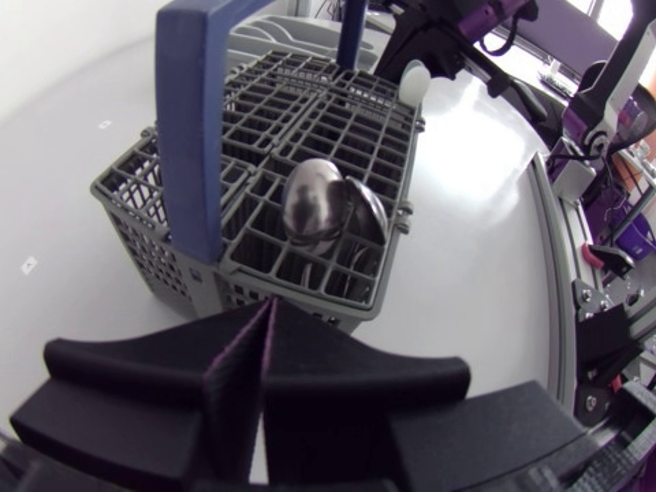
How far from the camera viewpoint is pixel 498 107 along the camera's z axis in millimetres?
613

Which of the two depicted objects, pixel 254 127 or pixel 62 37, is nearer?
pixel 254 127

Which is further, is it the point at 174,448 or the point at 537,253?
the point at 537,253

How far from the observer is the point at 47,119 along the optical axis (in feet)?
1.024

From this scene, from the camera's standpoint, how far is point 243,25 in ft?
1.578

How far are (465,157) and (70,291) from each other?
514 millimetres

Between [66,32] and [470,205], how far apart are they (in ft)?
2.554

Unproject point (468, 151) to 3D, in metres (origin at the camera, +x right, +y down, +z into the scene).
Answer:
(0.224, -0.144, 0.438)

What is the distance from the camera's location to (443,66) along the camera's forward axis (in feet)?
0.729

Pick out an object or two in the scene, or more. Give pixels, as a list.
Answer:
- metal spoon (317,205)

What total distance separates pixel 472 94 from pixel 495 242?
473 millimetres

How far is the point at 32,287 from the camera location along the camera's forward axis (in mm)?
182

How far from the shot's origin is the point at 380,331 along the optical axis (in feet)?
0.787

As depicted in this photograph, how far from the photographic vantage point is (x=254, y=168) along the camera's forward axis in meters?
0.150

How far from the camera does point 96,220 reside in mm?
239

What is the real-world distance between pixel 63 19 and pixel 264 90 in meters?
0.571

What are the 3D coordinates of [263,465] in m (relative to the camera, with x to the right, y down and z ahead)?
(-0.037, 0.145, 0.163)

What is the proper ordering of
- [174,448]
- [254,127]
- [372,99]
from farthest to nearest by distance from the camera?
[372,99] → [254,127] → [174,448]
